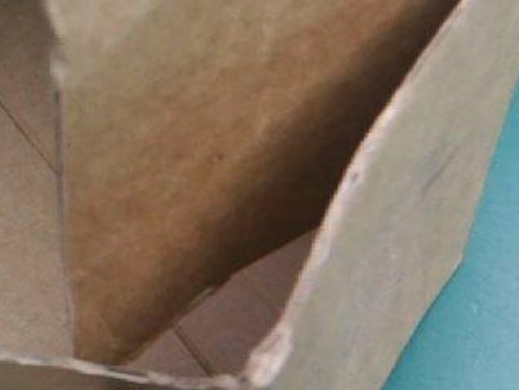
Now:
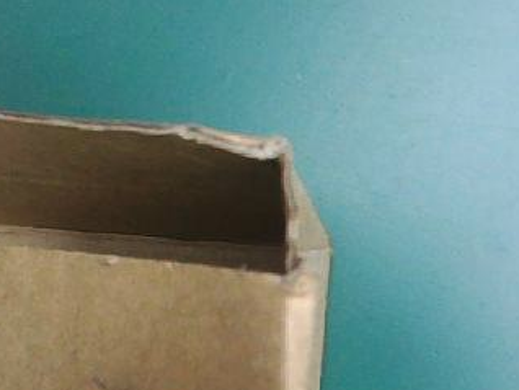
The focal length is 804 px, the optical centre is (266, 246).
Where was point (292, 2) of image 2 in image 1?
out of view
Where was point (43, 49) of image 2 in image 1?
out of view
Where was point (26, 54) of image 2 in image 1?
out of view
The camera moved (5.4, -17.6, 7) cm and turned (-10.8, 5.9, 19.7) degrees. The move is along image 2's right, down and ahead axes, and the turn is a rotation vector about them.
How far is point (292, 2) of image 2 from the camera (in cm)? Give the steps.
In image 1: out of view, so can't triangulate
Depth ≈ 21.4 cm
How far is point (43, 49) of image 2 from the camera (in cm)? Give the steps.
In image 1: out of view, so can't triangulate
Depth ≈ 22.5 cm
